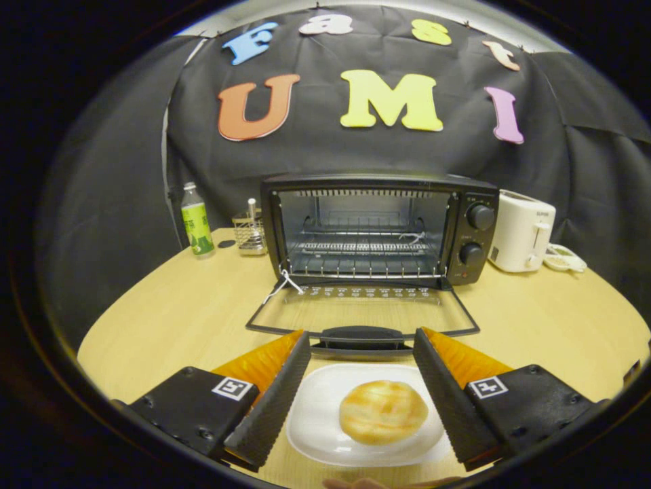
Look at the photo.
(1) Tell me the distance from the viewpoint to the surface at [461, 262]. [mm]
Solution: about 268 mm
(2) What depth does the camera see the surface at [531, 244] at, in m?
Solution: about 0.267 m
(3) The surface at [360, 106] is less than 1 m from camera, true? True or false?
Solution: true
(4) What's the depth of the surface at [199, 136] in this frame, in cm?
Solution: about 61.7 cm
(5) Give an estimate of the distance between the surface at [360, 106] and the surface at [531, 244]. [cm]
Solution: about 64.6 cm
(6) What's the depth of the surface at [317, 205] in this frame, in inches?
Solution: about 18.9 in
